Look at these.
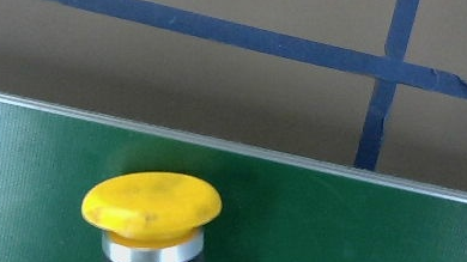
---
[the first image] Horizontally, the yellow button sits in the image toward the left.
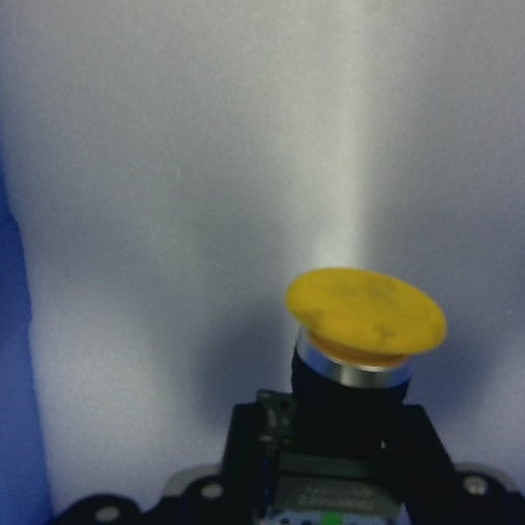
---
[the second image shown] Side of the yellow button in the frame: right.
